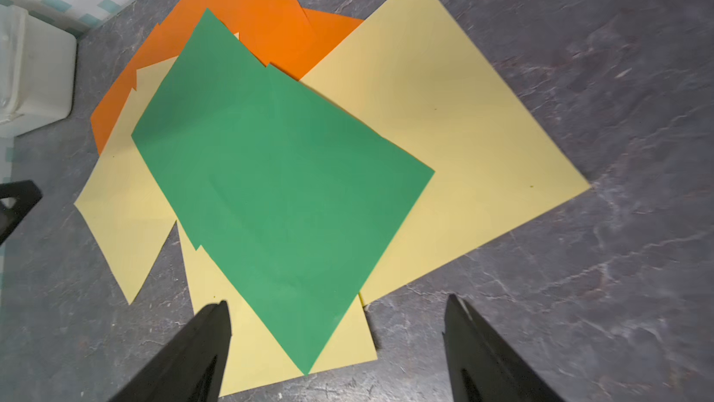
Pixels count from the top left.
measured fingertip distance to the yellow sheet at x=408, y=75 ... 19 centimetres
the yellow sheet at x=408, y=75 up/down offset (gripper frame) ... up 4 centimetres
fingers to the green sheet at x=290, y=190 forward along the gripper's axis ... 17 centimetres
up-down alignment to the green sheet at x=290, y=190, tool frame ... down 5 centimetres
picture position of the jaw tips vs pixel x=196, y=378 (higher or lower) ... higher
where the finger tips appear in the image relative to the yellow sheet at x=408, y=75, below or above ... below
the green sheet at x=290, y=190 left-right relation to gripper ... left
